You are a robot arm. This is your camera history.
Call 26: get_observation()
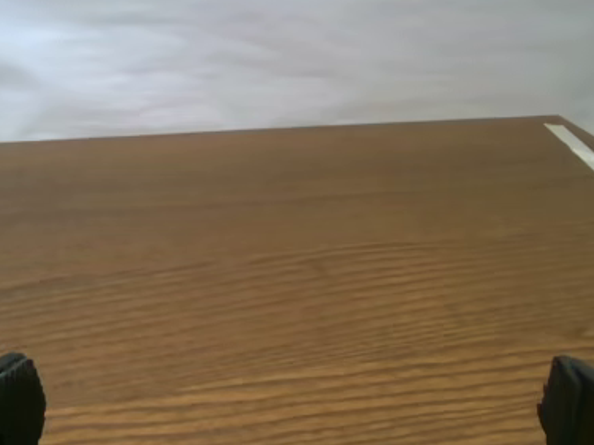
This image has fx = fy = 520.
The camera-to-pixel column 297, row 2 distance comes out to 22.1 inches.
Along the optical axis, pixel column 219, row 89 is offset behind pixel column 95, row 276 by 8.4 inches.
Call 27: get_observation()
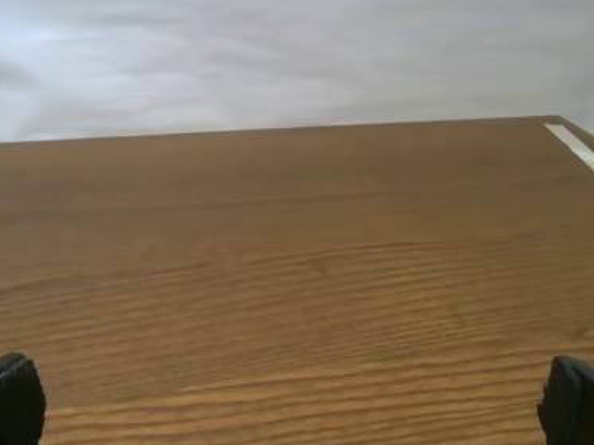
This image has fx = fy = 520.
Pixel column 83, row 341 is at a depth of 12.9 inches.
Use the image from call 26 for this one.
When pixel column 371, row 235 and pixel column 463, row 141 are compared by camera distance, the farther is pixel column 463, row 141.
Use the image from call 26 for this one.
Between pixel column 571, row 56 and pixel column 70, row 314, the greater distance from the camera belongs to pixel column 571, row 56.
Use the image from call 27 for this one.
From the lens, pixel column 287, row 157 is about 22.3 inches away.
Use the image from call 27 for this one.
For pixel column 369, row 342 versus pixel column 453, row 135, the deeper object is pixel column 453, row 135.
